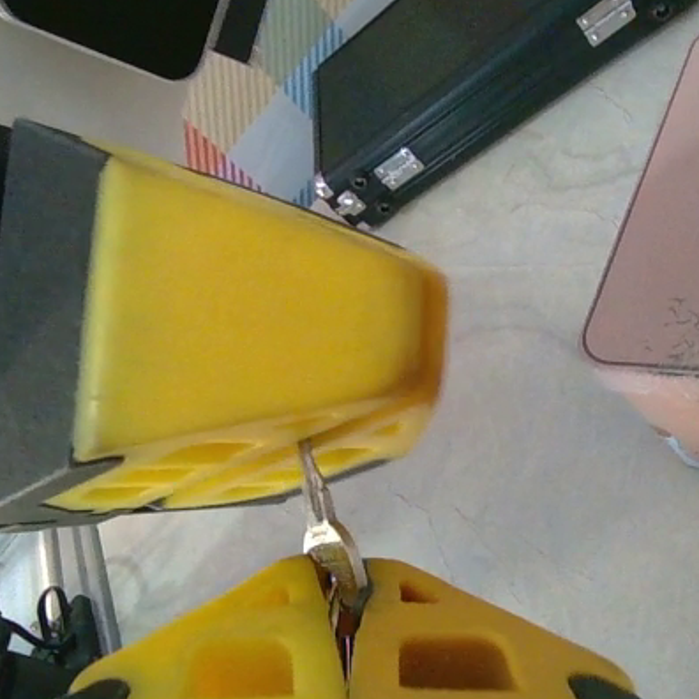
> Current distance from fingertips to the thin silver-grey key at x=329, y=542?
0.6 in away.
